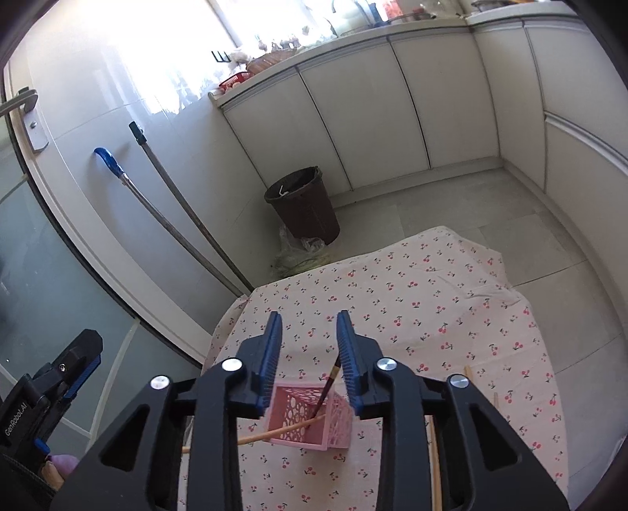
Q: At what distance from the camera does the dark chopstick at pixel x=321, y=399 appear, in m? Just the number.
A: 0.241
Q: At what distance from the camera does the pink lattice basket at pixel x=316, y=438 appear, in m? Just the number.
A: 0.273
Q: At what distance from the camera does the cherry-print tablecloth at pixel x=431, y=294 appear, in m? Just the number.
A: 0.367
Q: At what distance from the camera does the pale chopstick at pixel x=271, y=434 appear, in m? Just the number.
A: 0.215
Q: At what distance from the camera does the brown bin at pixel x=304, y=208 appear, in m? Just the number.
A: 0.932
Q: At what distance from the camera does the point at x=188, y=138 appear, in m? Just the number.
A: 0.732
